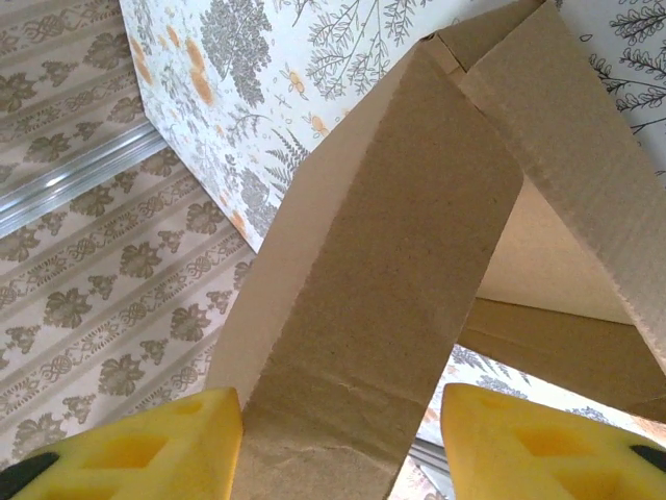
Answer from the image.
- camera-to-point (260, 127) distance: 0.40m
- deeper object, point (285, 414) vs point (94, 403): Point (94, 403)
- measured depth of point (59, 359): 0.64m
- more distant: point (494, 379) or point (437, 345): Point (494, 379)
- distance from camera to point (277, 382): 0.10m
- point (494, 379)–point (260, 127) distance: 0.32m
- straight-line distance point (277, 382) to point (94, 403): 0.70m
